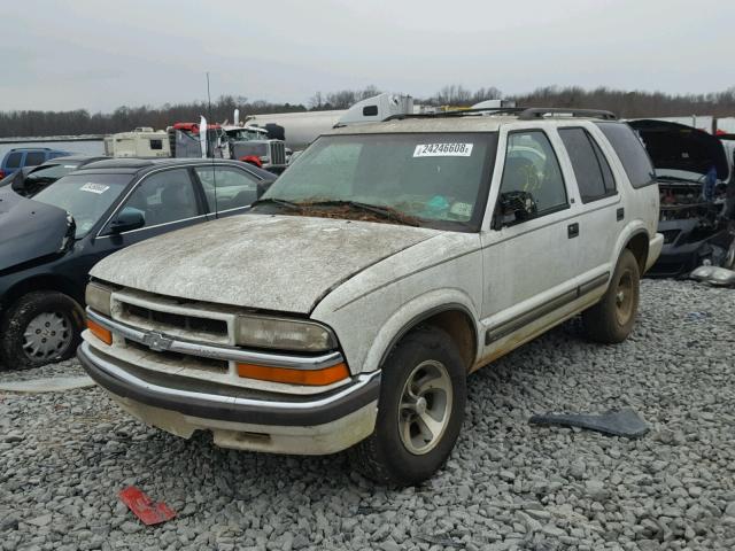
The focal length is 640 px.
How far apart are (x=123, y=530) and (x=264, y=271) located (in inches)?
54.3

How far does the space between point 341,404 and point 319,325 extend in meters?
0.35

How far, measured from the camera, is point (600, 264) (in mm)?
4918

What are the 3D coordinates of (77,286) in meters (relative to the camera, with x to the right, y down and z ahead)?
(-2.47, 0.09, 5.45)

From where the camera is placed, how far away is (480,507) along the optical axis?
10.2ft

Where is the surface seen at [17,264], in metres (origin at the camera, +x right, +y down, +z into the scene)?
(-2.78, -0.09, 5.10)

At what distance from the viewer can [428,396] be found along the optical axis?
338cm

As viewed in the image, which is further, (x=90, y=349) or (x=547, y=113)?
(x=547, y=113)

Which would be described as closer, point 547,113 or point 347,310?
point 347,310

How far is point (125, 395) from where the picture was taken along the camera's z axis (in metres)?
3.03

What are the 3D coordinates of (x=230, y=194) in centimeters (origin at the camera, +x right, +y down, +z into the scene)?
(-147, -87, 685)

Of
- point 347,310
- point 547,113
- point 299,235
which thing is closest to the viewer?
point 347,310

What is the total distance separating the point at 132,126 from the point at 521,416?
4102 centimetres

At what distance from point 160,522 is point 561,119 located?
3879mm

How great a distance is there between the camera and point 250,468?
11.5ft

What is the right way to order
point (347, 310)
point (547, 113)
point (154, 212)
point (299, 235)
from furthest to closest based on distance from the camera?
point (154, 212) > point (547, 113) > point (299, 235) > point (347, 310)

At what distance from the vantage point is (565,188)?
4.51m

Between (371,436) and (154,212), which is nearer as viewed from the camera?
(371,436)

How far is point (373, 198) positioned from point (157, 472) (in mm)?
1998

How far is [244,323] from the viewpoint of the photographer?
2734 mm

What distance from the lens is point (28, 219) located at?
210 inches

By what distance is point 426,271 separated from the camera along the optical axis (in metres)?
3.17

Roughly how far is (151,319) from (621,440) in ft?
9.06
